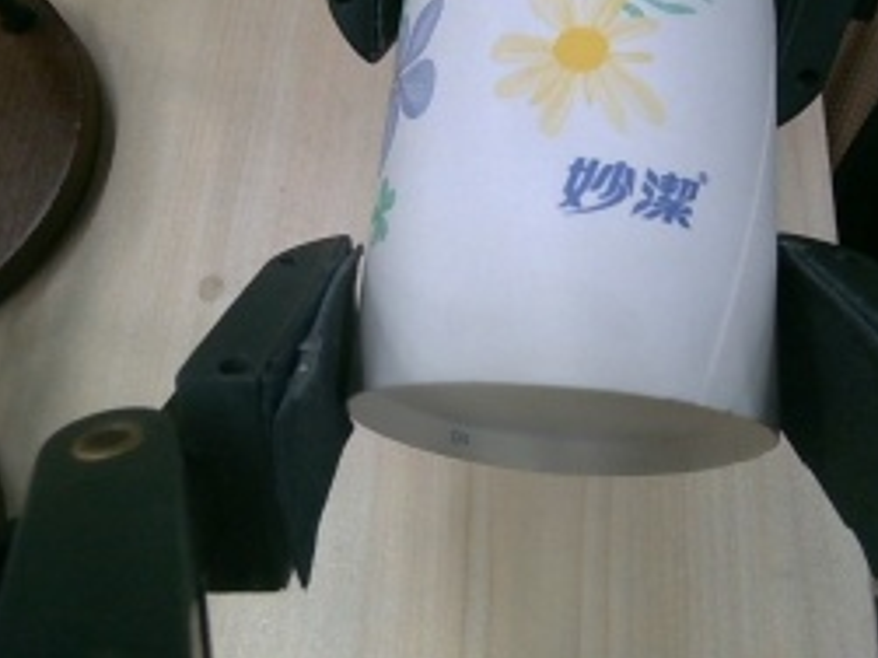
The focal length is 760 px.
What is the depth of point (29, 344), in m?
0.170
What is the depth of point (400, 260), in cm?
7.6
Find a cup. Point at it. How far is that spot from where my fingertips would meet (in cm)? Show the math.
Where the fingertips would meet: pixel (559, 285), depth ≈ 11.2 cm
Cup: pixel (575, 260), depth ≈ 6.7 cm
Ahead = object depth − fingertip depth = 6.7 − 11.2 = -4.5 cm
Right of the fingertips ≈ -0.3 cm
Down from the fingertips ≈ -0.5 cm
Distance = √(ahead² + right² + down²) = √((-4.5)² + (-0.3)² + (-0.5)²) = 4.5 cm
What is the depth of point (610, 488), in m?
0.164
